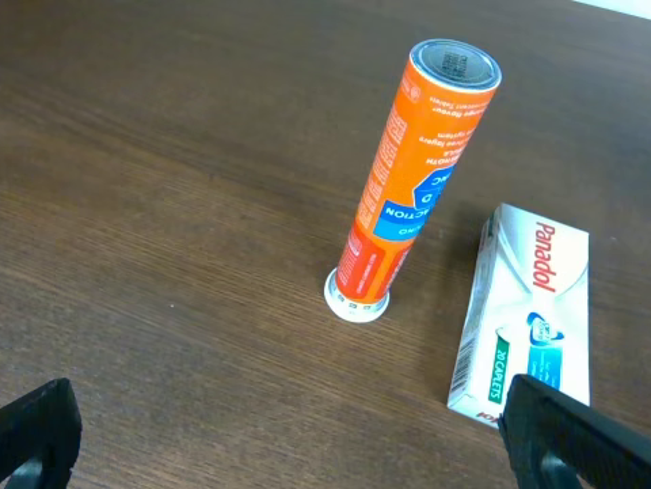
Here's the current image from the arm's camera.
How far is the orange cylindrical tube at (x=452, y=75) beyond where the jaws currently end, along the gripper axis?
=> about 3 inches
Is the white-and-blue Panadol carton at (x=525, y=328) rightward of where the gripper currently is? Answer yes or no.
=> yes
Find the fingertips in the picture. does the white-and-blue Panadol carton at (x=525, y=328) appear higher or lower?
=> higher
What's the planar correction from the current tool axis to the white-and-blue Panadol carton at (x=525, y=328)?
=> 4 inches right and 2 inches down
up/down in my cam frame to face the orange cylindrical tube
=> up
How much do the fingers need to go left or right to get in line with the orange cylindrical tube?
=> 2 inches right
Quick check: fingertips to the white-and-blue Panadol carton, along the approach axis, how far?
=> about 4 inches
